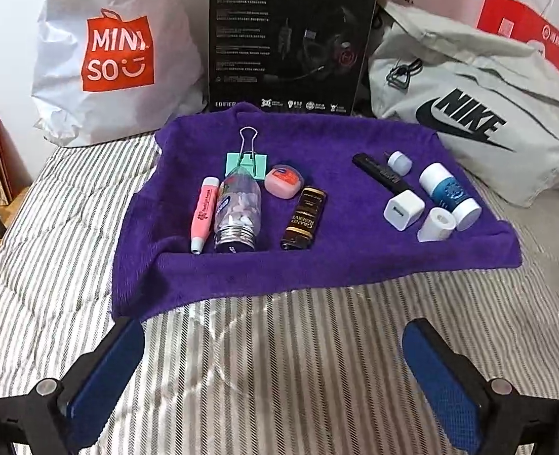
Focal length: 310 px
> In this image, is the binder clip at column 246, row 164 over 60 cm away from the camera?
No.
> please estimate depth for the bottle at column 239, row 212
The camera is 24.4 cm from the bottle at column 239, row 212.
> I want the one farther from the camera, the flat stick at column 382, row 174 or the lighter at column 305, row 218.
It's the flat stick.
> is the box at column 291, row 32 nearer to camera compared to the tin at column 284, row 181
No.
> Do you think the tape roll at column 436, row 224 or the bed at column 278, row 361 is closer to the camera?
Looks like the bed.
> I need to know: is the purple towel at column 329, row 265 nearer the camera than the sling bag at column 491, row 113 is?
Yes.
